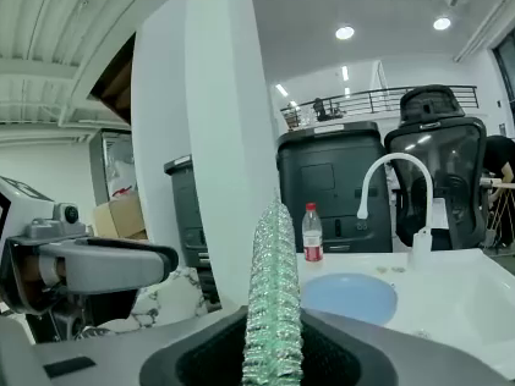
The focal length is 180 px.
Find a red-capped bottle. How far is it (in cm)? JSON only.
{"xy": [312, 231], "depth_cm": 58.8}
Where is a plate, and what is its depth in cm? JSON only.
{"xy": [350, 298], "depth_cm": 45.3}
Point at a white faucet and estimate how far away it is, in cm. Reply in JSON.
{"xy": [422, 242], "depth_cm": 45.9}
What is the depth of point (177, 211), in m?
1.141
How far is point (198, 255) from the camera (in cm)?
110.5
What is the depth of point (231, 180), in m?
0.545
